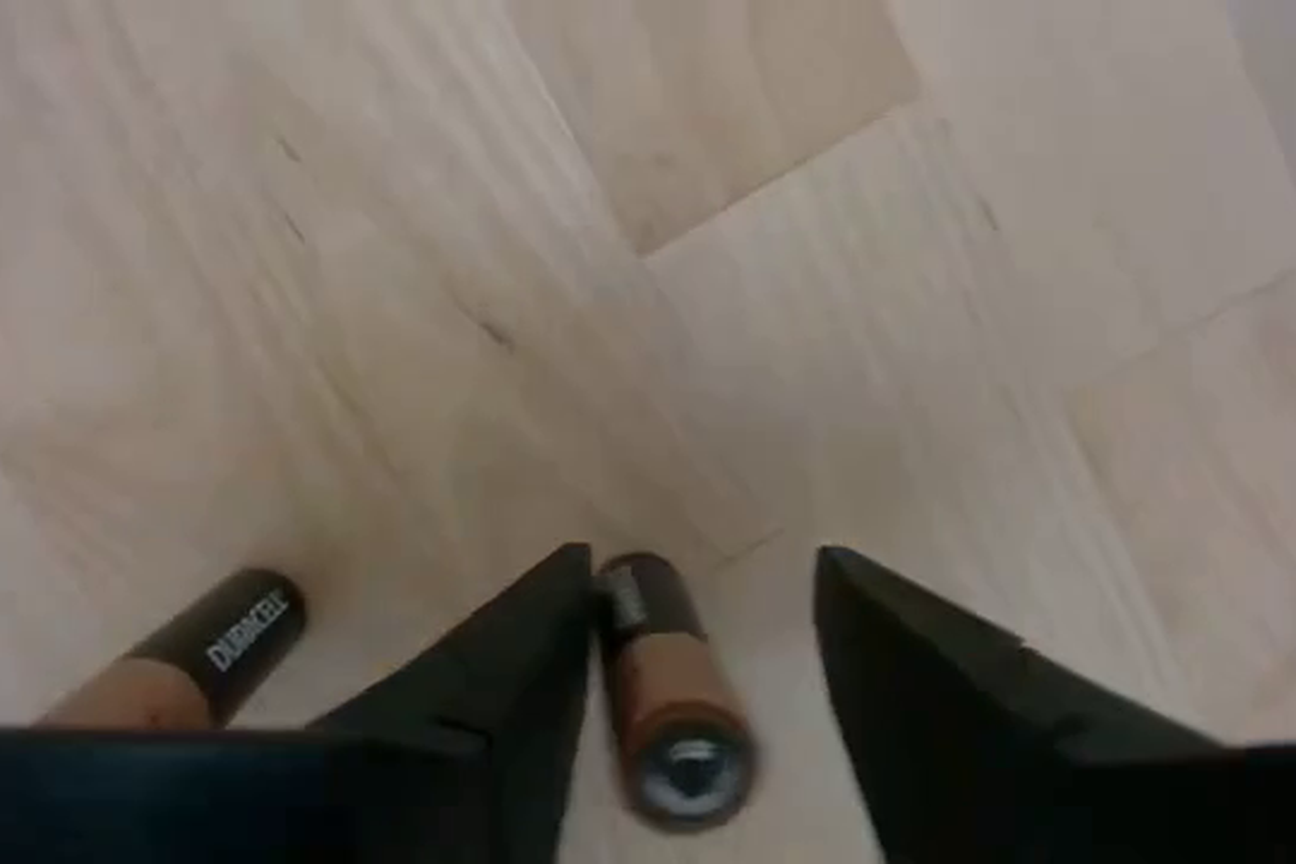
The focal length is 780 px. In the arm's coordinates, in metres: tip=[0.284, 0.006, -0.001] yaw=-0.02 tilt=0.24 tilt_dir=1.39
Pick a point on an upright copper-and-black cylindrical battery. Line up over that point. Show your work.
Upright copper-and-black cylindrical battery: at (663, 697)
Spot straight below the gripper: (705, 557)
Error right in the picture ≈ -0.009 m
Error up in the picture ≈ -0.003 m
Picture right, in the arm's axes = (cos(yaw), sin(yaw)) = (cos(-0.02), sin(-0.02)) = (1.000, -0.020)
Picture up, in the arm's axes = (-sin(yaw), cos(yaw)) = (0.020, 1.000)
Move = error right · picture right + error up · picture up = -0.009 · (1.000, -0.020) + (-0.003) · (0.020, 1.000) = (-0.009, -0.003) m
Goal = tip + move = (0.284, 0.006) + (-0.009, -0.003) = (0.275, 0.003) m
Distance to move = √((-0.009)² + (-0.003)²) = 0.009 m
Already lined up (within 0.02 m)? 0.009 < 0.02, so yes
